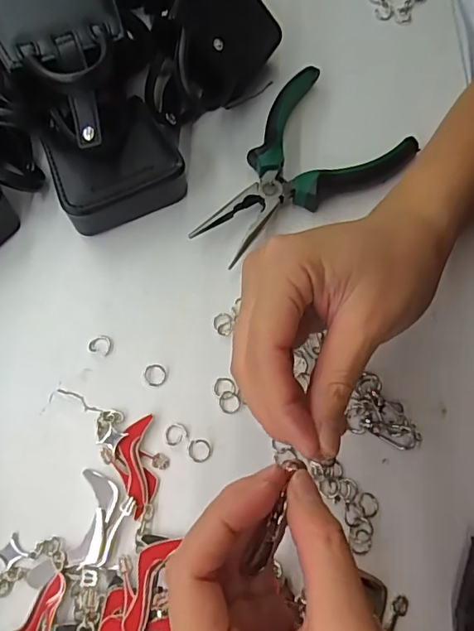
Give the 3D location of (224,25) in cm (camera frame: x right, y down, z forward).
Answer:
(-0.8, -18.3, 31.6)

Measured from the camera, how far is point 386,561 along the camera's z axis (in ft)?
0.84

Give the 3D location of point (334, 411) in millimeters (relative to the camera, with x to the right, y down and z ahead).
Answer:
(38, 37, 196)

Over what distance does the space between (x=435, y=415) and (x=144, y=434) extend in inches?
6.43

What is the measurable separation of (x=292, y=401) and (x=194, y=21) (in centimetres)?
24.3

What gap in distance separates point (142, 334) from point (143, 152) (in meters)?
0.11

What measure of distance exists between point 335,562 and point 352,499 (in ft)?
0.33

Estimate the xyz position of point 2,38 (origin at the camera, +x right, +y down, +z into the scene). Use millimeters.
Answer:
(-123, -145, 263)

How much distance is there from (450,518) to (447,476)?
2.1 cm

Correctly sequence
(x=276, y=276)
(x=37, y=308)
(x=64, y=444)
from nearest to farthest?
(x=276, y=276)
(x=64, y=444)
(x=37, y=308)

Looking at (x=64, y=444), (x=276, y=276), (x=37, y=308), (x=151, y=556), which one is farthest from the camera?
(x=37, y=308)

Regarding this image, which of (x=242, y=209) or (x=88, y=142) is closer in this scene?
(x=88, y=142)

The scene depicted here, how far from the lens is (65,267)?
1.029ft

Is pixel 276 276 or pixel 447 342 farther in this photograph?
pixel 447 342

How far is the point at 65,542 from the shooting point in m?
0.26

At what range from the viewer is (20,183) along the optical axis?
1.011ft

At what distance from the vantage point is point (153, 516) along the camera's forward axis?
26.3 cm

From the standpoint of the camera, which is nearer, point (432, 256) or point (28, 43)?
point (432, 256)

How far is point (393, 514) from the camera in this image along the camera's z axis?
265 millimetres

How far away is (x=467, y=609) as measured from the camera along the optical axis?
0.24 metres

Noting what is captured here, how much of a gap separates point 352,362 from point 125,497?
14.4 cm

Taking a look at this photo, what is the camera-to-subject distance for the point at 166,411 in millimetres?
284

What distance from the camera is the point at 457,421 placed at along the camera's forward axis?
0.925 ft
